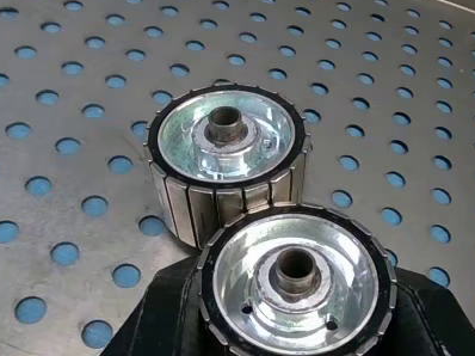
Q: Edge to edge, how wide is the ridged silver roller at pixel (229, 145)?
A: 0.038 metres
